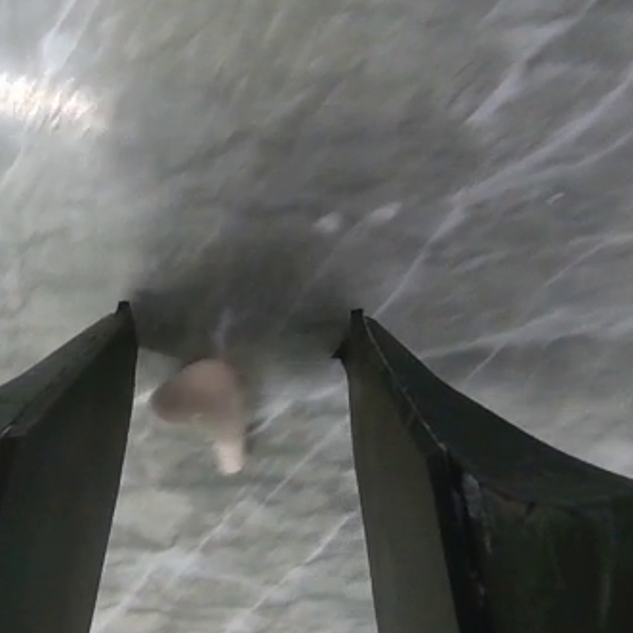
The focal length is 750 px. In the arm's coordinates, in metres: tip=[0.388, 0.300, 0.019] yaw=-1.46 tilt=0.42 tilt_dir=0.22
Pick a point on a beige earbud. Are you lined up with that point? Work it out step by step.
Beige earbud: at (204, 393)
Spot straight below the gripper: (238, 323)
Error right in the picture: about -0.007 m
Error up in the picture: about -0.015 m
Picture right, in the arm's axes = (cos(yaw), sin(yaw)) = (cos(-1.46), sin(-1.46)) = (0.111, -0.994)
Picture up, in the arm's axes = (-sin(yaw), cos(yaw)) = (0.994, 0.111)
Move = error right * picture right + error up * picture up = -0.007 * (0.111, -0.994) + (-0.015) * (0.994, 0.111) = (-0.016, 0.005) m
Target = tip + move = (0.388, 0.300) + (-0.016, 0.005) = (0.372, 0.305) m
Length of the move = sqrt((-0.016)^2 + 0.005^2) = 0.017 m
Lined up (within 0.02 m)? 0.017 < 0.02, so yes
